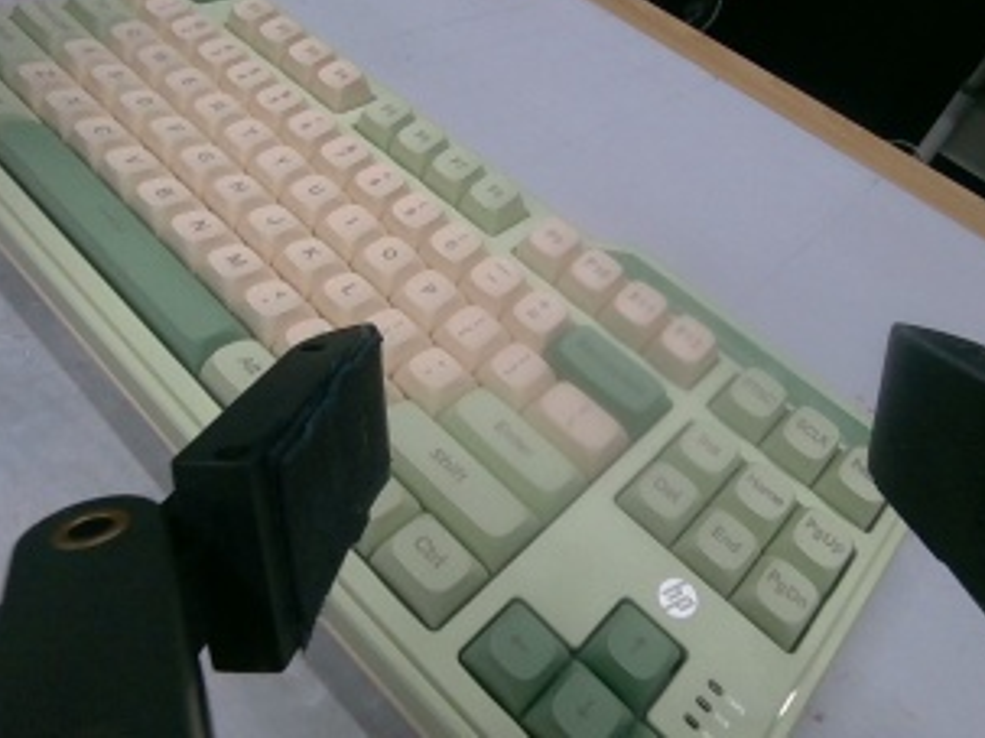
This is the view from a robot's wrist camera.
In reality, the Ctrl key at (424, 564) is 0.022 m wide.
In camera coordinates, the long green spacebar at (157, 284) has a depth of 0.196 m.
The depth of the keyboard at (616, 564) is 0.178 m.
